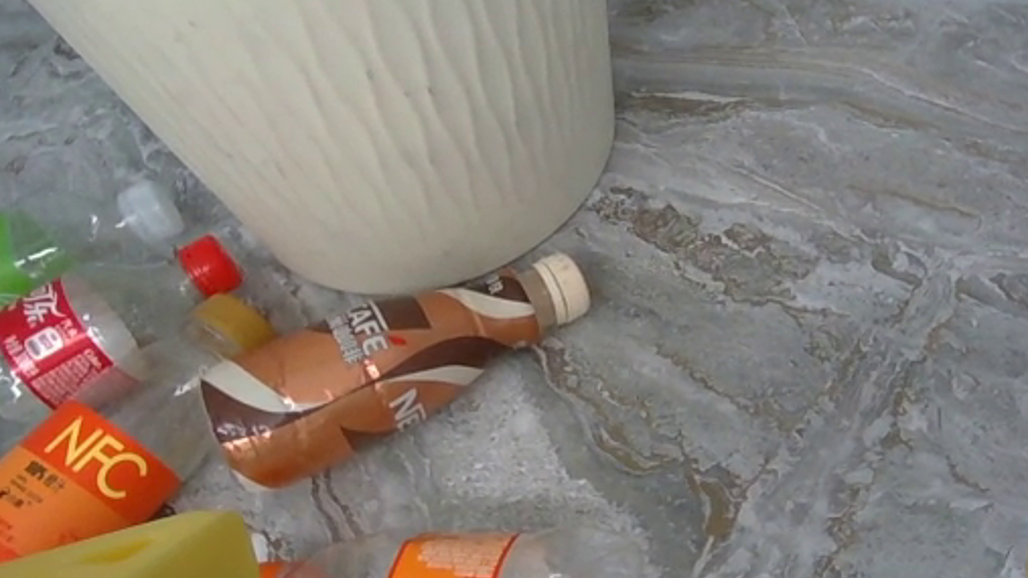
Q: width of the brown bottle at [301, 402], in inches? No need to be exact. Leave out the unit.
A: 2
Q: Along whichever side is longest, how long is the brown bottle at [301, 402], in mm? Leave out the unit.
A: 160
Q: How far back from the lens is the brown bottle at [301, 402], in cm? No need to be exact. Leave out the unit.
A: 31
